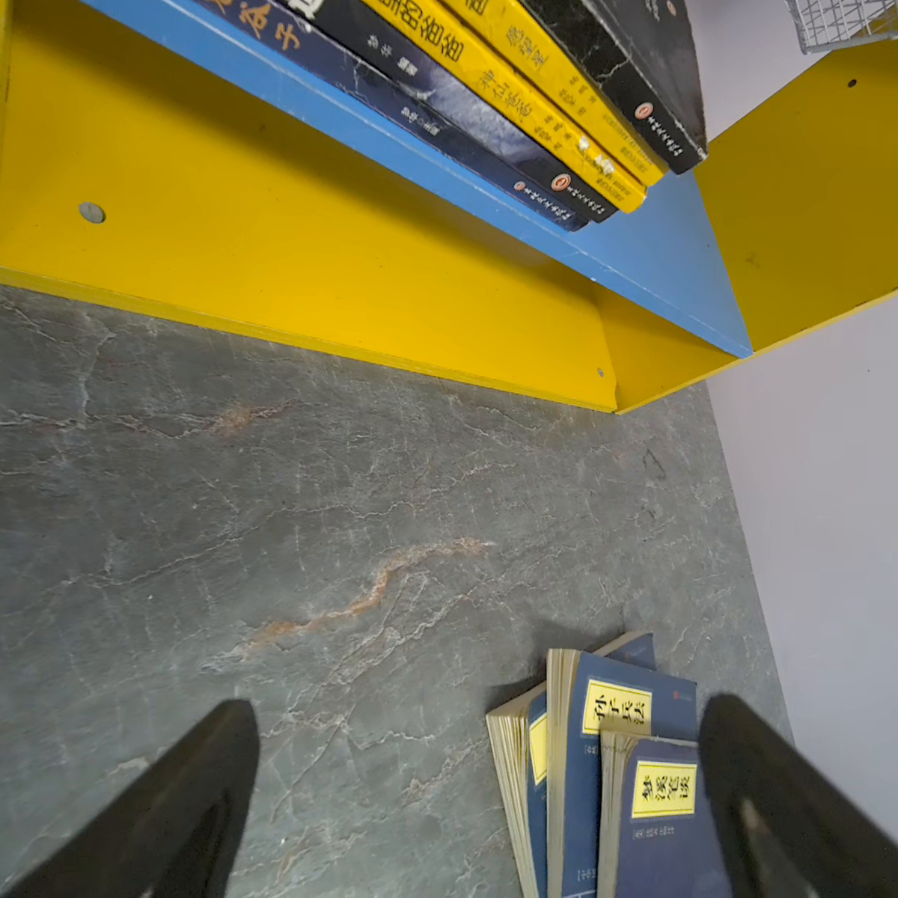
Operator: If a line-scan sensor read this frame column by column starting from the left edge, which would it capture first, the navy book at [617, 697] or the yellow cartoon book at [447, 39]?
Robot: the yellow cartoon book
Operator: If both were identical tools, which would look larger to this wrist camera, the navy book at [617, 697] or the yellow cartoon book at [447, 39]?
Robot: the yellow cartoon book
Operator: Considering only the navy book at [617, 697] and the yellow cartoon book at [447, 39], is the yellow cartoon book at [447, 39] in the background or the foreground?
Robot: the foreground
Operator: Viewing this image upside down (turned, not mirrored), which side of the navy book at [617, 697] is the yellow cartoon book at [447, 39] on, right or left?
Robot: right
